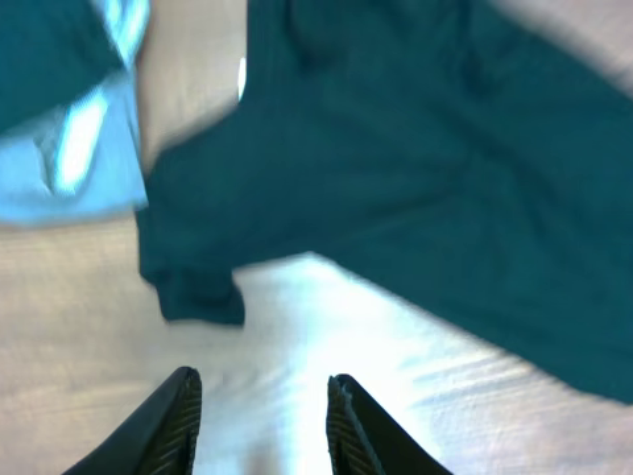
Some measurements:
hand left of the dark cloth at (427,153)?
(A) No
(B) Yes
B
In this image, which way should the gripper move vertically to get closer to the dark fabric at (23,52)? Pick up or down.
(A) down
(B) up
B
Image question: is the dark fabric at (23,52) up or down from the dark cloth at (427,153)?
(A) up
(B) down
A
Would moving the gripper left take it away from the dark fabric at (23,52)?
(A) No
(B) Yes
A
